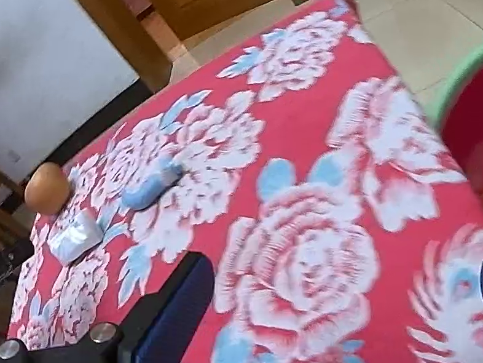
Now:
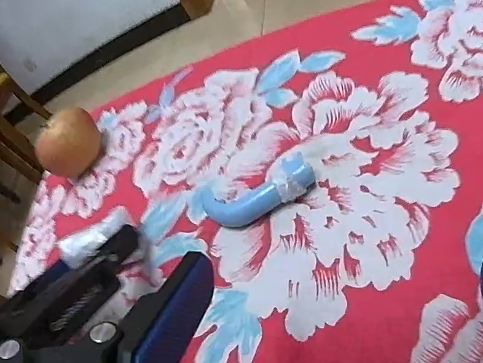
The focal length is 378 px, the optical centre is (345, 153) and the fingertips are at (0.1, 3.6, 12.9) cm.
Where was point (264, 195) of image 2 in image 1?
[153, 185]
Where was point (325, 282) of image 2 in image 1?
[184, 226]
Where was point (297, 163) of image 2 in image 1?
[168, 160]
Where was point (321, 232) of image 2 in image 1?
[184, 198]
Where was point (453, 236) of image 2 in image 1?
[251, 181]
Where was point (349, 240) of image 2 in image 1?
[197, 199]
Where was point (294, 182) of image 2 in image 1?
[167, 172]
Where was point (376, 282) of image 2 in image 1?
[208, 218]
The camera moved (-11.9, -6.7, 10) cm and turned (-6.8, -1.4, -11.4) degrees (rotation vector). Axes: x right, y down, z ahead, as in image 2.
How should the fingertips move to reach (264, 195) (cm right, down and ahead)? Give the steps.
In image 1: (153, 185)
Lens distortion: too large to triangulate
Depth by eye ≈ 21.0 cm
Right of the camera = (x − centre x) × depth / focal length = (264 − 345) × 21.0 / 378 = -4.5 cm
Down from the camera = (y − centre y) × depth / focal length = (195 − 153) × 21.0 / 378 = 2.3 cm
Offset = (right, down, depth) − fingertips = (-4.5, 2.3, 21.0) − (0.1, 3.6, 12.9) = (-4.6, -1.3, 8.1) cm
Between the fingers? no
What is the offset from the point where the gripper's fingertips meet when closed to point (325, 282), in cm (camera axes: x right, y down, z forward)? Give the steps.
In image 1: (184, 226)
Lens distortion: too large to triangulate
Depth by eye ≈ 18.7 cm
Right of the camera ≈ -1.0 cm
Down from the camera ≈ 6.7 cm
Offset = (right, down, depth) − fingertips = (-1.0, 6.7, 18.7) − (0.1, 3.6, 12.9) = (-1.1, 3.1, 5.8) cm
Between the fingers? no
